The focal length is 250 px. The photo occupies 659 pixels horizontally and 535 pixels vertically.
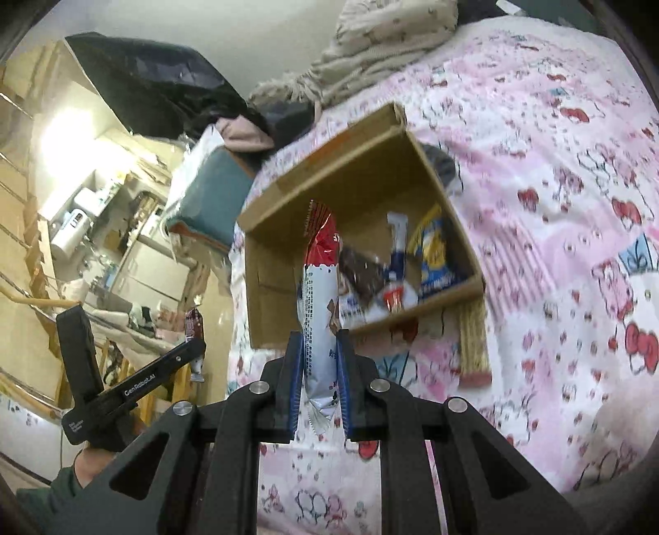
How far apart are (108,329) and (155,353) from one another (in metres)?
0.376

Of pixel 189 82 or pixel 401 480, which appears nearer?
pixel 401 480

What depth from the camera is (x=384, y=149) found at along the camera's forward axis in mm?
265

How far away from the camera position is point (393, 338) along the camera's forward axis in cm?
29.8

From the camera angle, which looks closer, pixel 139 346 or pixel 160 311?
pixel 139 346

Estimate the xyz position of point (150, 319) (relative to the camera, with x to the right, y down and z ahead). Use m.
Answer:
(-1.642, 0.444, 2.052)

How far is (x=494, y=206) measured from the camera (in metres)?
0.254

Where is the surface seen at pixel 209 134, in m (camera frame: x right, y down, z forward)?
(-0.486, -0.619, 0.931)

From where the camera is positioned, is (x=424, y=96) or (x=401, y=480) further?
(x=424, y=96)

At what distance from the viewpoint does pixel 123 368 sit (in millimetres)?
1377

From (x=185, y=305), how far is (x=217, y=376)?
1356 millimetres

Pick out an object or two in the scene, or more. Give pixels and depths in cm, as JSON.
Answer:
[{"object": "red-and-white wrapper", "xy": [319, 288], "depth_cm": 12.0}]

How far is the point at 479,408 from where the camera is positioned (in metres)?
0.182

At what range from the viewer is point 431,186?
0.309 metres

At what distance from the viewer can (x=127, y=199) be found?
248.6 cm

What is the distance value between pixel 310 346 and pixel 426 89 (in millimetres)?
666

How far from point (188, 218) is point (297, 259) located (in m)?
0.396

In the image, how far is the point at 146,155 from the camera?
2.521 meters
